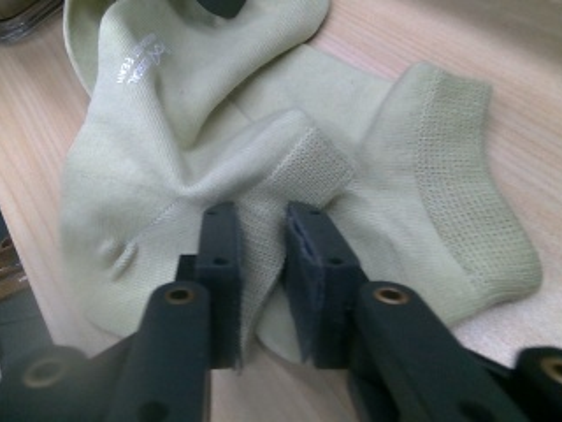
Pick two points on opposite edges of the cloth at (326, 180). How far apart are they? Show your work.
True span ~ 12.0 cm
Opposite edges: (64, 180), (490, 180)
Span in pixels = 490 - 64 = 426 px
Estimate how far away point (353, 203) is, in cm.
10.4
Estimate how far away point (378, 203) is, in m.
0.11
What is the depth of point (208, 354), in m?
0.06
